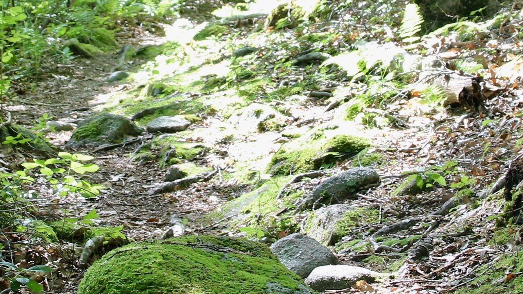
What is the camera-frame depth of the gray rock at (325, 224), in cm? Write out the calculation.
Opposite edges: (346, 203), (322, 244)
True size across the view ≈ 28.5 cm
Size in pixels = √((346 - 322)² + (244 - 203)²) = 48 px
Focal length ≈ 910 px
Depth = focal length × true size / size in pixels = 910 × 28.5 / 48 = 540.3 cm
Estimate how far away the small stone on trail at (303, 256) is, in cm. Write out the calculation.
Opposite edges: (270, 246), (336, 262)
True size across the view ≈ 36.7 cm
Size in pixels = √((336 - 270)² + (262 - 246)²) = 68 px
Depth = focal length × true size / size in pixels = 910 × 36.7 / 68 = 491.1 cm
